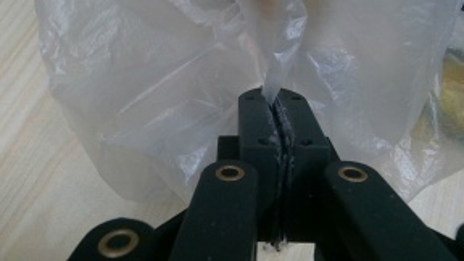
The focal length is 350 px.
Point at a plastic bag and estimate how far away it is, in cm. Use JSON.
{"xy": [310, 8], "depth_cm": 13.8}
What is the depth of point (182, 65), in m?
0.170
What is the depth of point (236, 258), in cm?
5.1
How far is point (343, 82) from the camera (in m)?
0.135
